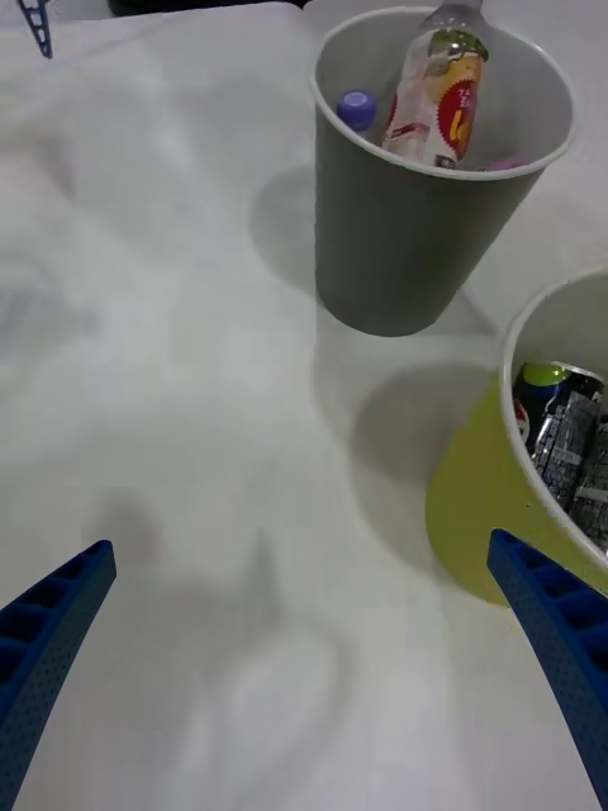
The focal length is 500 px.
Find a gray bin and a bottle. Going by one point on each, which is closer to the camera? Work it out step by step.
Gray bin: at (383, 243), depth ≈ 40.4 cm
Bottle: at (433, 105), depth ≈ 36.0 cm
Comparison: 36.0 < 40.4
Answer: bottle
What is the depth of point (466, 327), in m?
0.556
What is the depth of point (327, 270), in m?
0.498
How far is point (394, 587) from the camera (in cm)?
43.0
